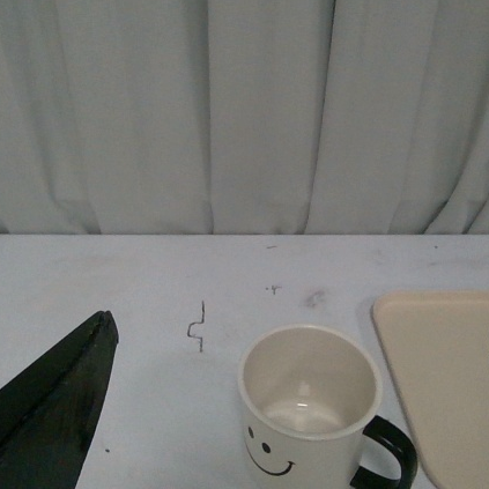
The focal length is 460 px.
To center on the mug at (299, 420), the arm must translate right.
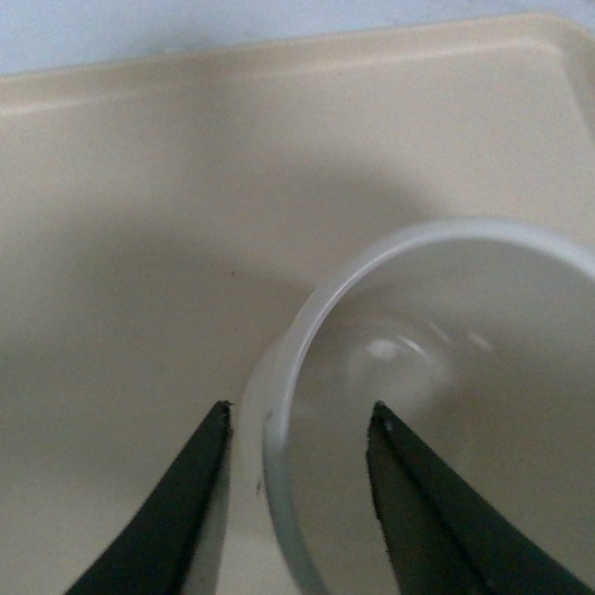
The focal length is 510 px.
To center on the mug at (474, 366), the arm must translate right.
